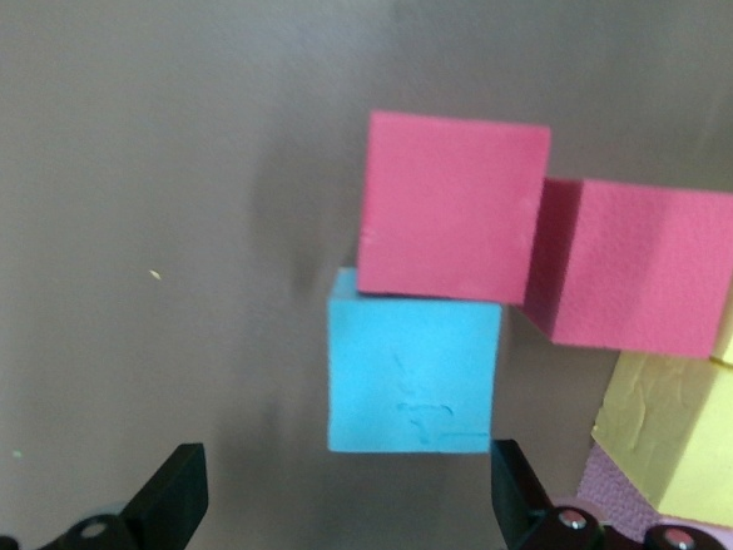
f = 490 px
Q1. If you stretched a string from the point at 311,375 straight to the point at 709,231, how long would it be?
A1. 17 cm

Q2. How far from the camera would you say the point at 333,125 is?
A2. 21 cm

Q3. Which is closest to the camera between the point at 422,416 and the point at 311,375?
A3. The point at 422,416

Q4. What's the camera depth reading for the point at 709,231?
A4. 16 cm

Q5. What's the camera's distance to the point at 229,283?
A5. 22 cm

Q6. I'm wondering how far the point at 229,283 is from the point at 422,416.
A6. 11 cm

